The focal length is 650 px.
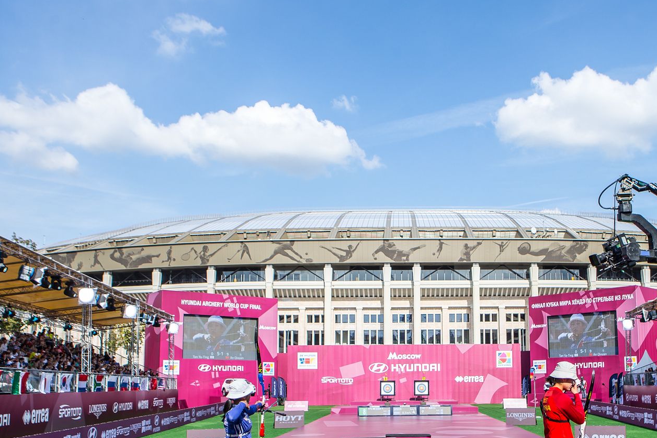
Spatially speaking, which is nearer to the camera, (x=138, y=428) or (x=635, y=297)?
(x=138, y=428)

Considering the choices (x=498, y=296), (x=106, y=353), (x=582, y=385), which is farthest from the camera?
(x=498, y=296)

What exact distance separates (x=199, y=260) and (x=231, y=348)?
18995mm

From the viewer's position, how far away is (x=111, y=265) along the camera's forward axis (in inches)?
2607

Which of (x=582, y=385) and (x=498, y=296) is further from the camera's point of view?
(x=498, y=296)

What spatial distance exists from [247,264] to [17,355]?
1247 inches

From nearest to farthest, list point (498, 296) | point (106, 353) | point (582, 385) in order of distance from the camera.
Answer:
point (582, 385)
point (106, 353)
point (498, 296)

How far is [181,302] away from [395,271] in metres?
25.0

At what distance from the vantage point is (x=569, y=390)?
26.1ft

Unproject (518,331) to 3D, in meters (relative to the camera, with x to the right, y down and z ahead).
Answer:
(18.17, 10.77, 60.47)

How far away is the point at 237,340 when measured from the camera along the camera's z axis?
154 ft

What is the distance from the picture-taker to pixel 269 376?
4739cm

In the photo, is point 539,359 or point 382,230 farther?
point 382,230

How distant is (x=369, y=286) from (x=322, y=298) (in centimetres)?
468

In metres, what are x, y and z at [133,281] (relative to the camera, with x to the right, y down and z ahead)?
(-19.64, 6.50, 68.74)

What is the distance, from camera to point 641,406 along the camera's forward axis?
108ft

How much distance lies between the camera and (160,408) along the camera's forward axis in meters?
34.9

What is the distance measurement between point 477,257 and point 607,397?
21574 millimetres

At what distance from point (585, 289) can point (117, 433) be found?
46519 millimetres

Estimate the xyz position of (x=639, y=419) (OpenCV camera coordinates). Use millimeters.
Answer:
(14545, 9356, 28623)

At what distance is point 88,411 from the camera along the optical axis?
25.6 m

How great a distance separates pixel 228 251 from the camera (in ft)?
209

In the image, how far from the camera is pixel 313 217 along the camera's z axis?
73.9m
